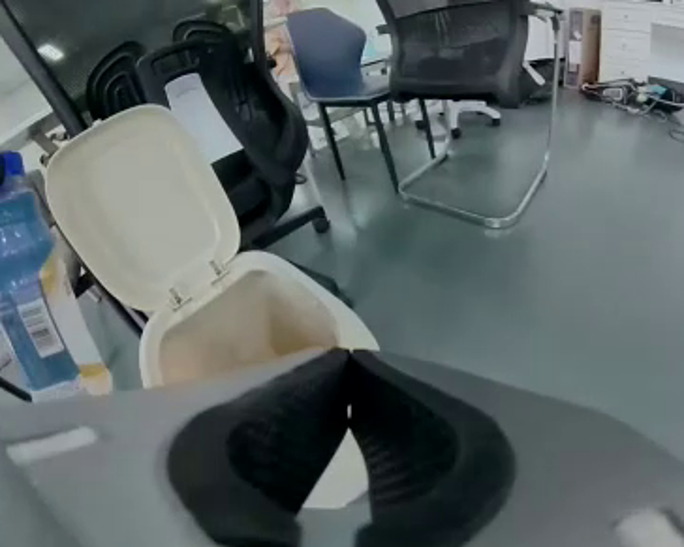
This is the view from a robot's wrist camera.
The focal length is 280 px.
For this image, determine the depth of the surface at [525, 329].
61.6 centimetres.
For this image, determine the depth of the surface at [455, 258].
83.2 centimetres.
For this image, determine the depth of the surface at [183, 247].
35.3 centimetres.
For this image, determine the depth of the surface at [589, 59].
139.7 centimetres.
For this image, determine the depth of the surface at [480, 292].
72.5 centimetres.
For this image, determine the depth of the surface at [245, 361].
46.0 centimetres.
